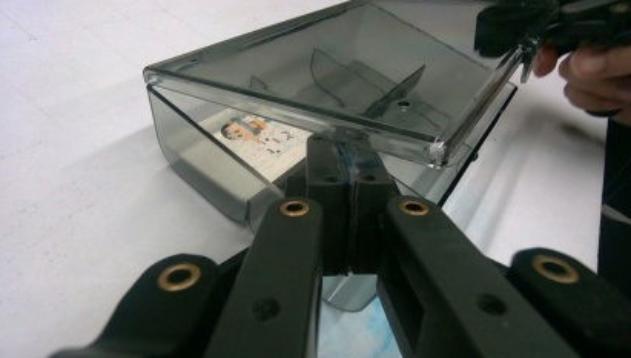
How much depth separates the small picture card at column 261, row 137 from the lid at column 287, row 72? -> 0.042 m.
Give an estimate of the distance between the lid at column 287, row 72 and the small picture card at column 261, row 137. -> 0.064 m.
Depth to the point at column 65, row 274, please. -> 0.127 m.
